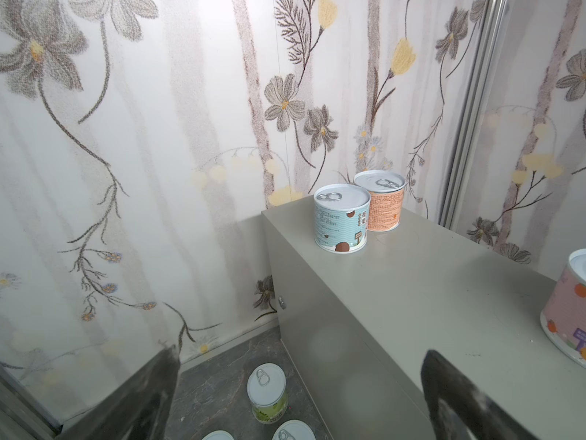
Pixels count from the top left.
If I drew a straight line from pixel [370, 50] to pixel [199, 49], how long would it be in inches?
14.4
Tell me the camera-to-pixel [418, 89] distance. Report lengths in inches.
25.4
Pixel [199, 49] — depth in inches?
16.0
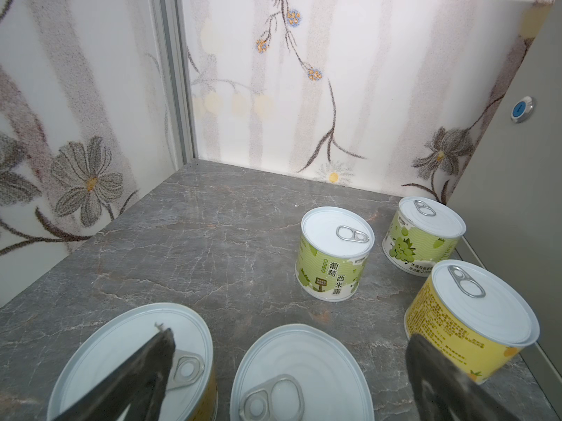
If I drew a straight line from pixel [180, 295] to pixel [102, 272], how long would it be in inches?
3.6
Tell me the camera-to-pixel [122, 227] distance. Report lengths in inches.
12.1
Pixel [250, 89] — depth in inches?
17.3
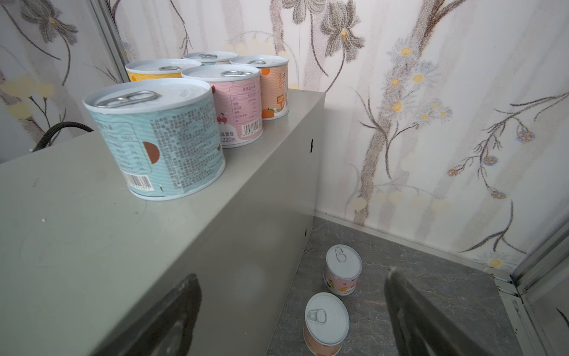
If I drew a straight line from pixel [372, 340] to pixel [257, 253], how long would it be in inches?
12.6
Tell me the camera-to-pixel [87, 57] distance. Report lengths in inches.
23.2
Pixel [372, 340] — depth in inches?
14.6
